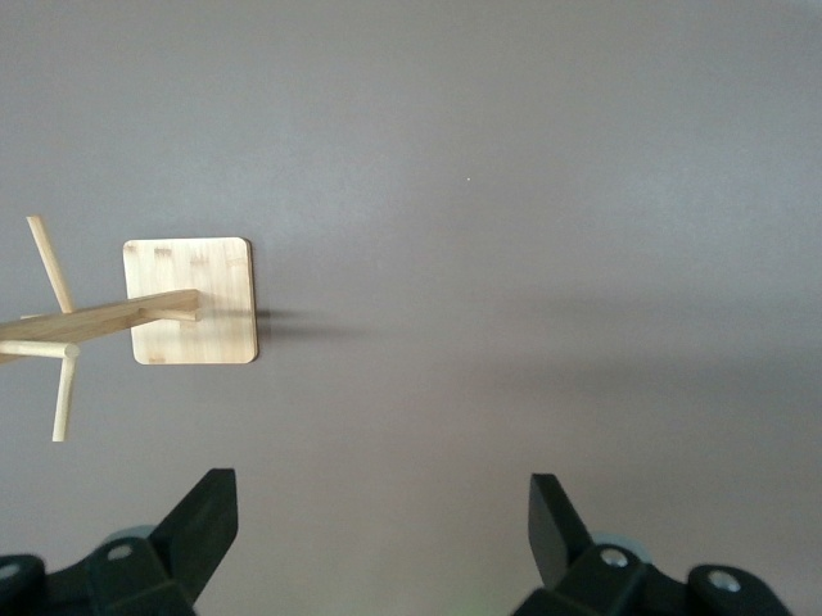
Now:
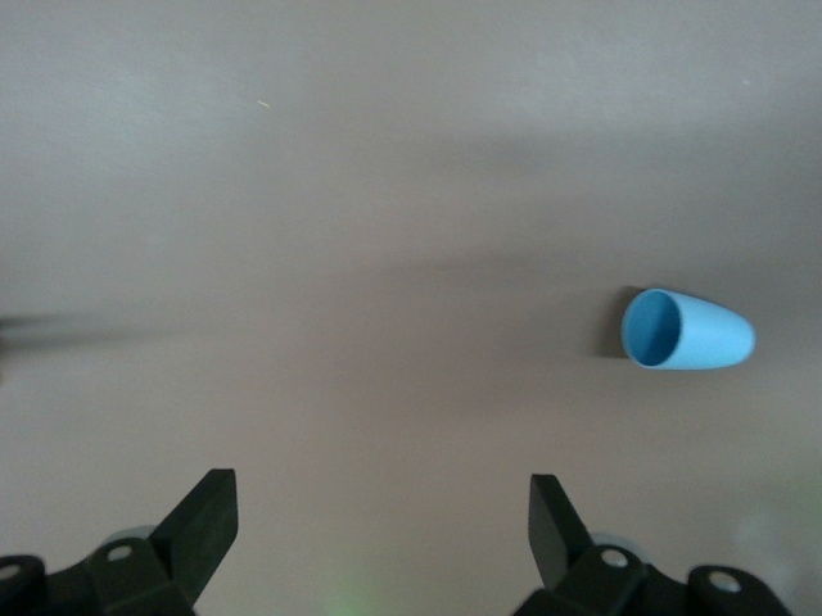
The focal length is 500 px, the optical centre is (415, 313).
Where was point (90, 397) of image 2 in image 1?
[318, 375]
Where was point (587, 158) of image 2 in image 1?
[699, 222]
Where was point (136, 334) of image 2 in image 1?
[358, 331]
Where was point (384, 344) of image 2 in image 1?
[534, 356]
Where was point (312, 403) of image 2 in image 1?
[474, 400]
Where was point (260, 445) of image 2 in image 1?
[429, 431]
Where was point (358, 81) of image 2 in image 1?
[532, 165]
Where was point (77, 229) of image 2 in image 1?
[336, 254]
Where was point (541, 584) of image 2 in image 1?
on the gripper
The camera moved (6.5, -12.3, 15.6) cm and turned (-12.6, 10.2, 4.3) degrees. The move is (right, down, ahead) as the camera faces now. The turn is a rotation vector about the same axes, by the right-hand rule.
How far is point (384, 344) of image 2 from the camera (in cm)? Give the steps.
Same point in image 1: (534, 356)
Lens distortion: small
Without the rotation = (534, 356) rotated by (12.6, -10.2, -4.3) degrees = (442, 240)
Disparity in y = 240 - 344 = -104 px
Pixels from centre = 240 - 313 = -73 px
Depth = (focal length * move down - pixels from centre * move ahead) / disparity = (500 * (-12.3) - (-73) * 15.6) / (-104) = (-6150 - (-1138.8)) / (-104) = -5011.2 / (-104) = 48.2 cm
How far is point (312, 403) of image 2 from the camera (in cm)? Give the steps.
Same point in image 1: (474, 400)
Lens distortion: small
Without the rotation = (474, 400) rotated by (12.6, -10.2, -4.3) degrees = (386, 288)
Disparity in y = 288 - 403 = -115 px
Pixels from centre = 288 - 313 = -25 px
Depth = (focal length * move down - pixels from centre * move ahead) / disparity = (500 * (-12.3) - (-25) * 15.6) / (-115) = (-6150 - (-390)) / (-115) = -5760 / (-115) = 50.1 cm
